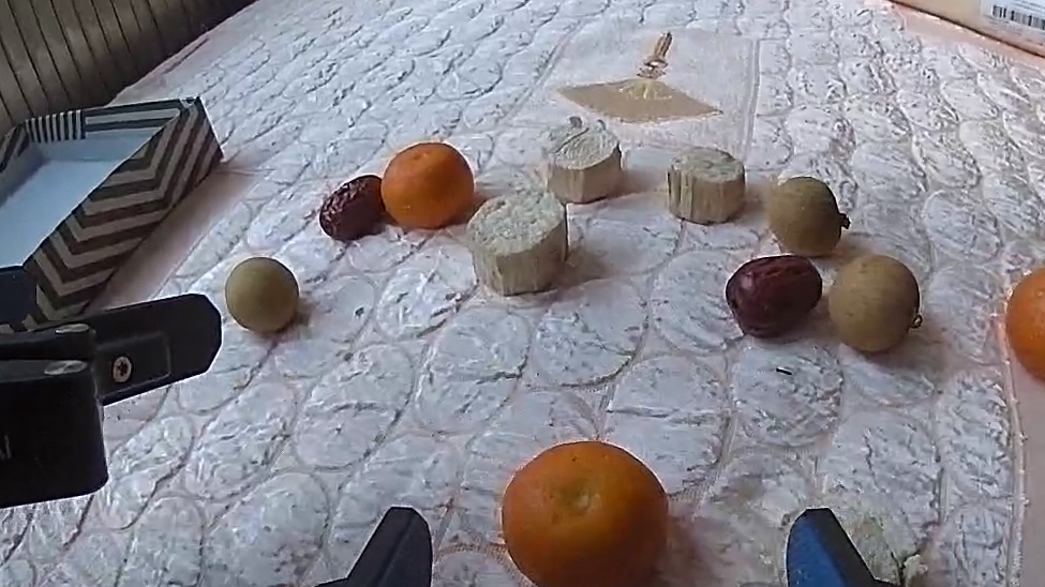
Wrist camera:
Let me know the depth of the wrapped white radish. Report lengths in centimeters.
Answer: ~29.8cm
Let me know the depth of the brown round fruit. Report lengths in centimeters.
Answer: ~18.8cm
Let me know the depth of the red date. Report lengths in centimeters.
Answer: ~22.1cm
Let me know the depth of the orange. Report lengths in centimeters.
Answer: ~12.3cm
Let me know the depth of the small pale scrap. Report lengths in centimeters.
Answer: ~11.8cm
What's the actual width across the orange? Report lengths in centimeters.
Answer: ~3.5cm
